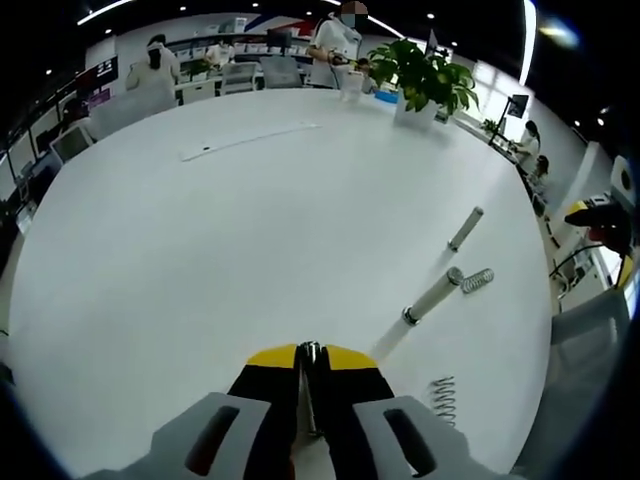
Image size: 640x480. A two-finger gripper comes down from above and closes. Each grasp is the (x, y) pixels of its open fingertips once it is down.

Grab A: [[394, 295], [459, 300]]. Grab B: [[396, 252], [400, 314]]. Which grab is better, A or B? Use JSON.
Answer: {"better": "A", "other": "misses"}

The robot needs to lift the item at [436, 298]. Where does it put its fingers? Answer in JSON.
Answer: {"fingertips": [[415, 280], [445, 317]]}

